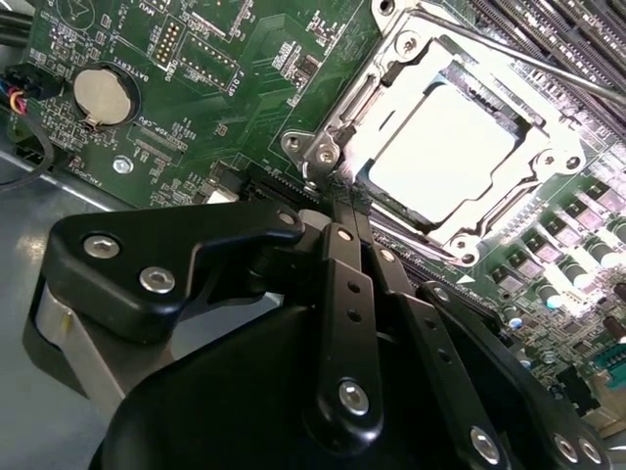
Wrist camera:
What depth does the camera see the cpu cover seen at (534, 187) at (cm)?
Relative to the camera, the cpu cover seen at (534, 187) sits at a depth of 15 cm.
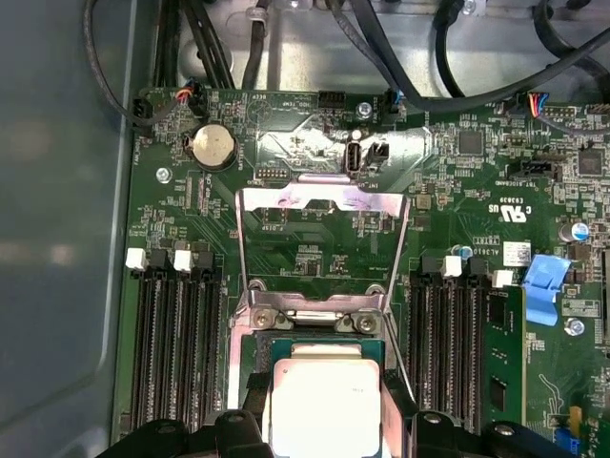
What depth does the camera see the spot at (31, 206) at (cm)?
Relative to the camera, the spot at (31, 206) sits at a depth of 12 cm.
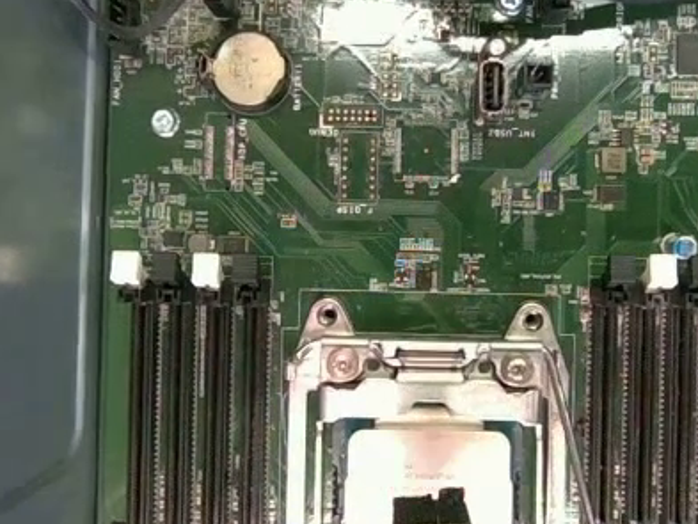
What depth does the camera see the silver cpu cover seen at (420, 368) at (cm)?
Relative to the camera, the silver cpu cover seen at (420, 368) sits at a depth of 19 cm.
